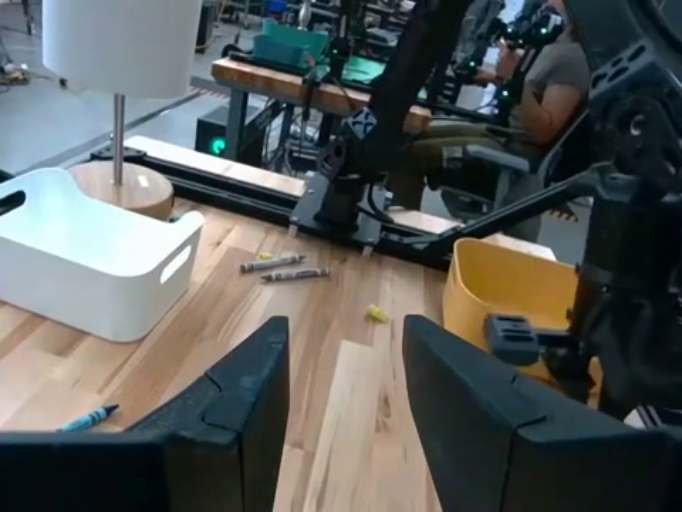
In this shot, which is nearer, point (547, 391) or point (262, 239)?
point (547, 391)

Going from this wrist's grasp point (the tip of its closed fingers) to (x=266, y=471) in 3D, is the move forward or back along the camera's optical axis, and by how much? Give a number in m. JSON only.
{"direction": "back", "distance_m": 0.035}

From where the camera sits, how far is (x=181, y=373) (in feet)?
1.285

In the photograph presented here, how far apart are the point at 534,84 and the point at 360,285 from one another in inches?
57.08

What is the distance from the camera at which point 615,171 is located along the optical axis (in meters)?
0.348

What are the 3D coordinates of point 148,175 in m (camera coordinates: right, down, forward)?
(-0.268, -0.111, 0.621)

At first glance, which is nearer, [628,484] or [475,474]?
[628,484]

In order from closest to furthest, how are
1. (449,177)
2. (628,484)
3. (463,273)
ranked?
(628,484) < (463,273) < (449,177)

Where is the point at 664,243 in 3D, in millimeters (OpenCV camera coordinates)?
(218, -8, 325)

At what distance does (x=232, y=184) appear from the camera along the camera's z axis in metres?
0.704

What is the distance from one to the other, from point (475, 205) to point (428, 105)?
1.621 feet

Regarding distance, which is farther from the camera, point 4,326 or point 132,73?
point 132,73

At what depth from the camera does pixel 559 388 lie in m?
0.386

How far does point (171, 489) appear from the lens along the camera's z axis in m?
0.035

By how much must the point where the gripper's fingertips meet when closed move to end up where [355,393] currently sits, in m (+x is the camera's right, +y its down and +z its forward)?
(0.011, 0.106, 0.313)

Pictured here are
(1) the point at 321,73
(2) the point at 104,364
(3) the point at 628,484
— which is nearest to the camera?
(3) the point at 628,484

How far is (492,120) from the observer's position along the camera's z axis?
5.869 ft

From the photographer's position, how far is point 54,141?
109.97 inches

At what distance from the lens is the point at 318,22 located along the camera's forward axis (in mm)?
2298

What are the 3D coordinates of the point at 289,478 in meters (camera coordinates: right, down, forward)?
(-0.039, 0.164, 0.335)

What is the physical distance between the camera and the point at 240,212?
66.3 cm

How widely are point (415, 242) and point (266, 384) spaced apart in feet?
1.960

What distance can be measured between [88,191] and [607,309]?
0.558 m

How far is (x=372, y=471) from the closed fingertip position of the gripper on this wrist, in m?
0.289

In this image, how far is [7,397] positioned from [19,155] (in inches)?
110.45

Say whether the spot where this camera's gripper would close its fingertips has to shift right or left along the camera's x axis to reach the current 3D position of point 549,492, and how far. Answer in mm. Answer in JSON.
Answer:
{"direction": "right", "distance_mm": 22}

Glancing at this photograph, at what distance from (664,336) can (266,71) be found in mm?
1574
